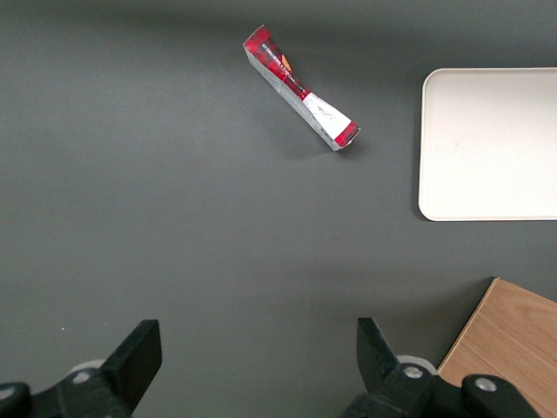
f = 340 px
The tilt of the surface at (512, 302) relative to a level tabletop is 88°.
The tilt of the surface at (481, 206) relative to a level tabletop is 0°.
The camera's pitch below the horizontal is 84°.
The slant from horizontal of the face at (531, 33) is 0°.
